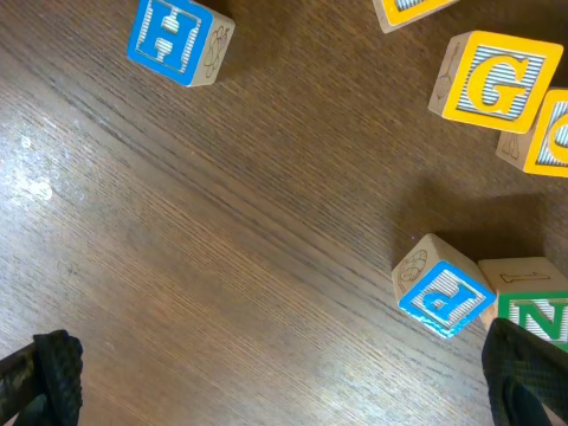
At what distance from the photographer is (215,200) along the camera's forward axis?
20.7 cm

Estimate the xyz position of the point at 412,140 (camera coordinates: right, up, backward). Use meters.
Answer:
(0.059, 0.034, -0.180)

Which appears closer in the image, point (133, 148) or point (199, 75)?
point (199, 75)

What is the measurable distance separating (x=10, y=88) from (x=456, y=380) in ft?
0.976

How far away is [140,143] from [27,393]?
147 mm

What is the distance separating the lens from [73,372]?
3.55 inches

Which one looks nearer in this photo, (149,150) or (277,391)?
(149,150)

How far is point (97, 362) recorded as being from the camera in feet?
0.867

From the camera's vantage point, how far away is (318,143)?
188mm

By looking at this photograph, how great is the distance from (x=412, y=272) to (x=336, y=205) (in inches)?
1.91

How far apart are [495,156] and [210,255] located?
0.153 meters

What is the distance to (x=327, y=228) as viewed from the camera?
202 mm

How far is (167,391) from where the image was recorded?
0.859 ft

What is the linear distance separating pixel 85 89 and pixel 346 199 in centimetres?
14.8

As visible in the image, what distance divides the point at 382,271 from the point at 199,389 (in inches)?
5.89

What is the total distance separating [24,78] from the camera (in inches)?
7.93

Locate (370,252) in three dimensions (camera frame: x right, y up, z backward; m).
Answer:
(0.045, -0.021, -0.202)

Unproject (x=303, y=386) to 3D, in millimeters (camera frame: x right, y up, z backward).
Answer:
(12, -108, -239)

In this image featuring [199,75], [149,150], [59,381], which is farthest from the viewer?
[149,150]

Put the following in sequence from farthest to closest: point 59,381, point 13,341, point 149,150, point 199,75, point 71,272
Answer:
point 13,341 → point 71,272 → point 149,150 → point 199,75 → point 59,381

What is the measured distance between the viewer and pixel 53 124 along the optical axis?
0.681 ft

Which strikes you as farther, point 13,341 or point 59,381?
point 13,341

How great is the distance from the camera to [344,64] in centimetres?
17.4
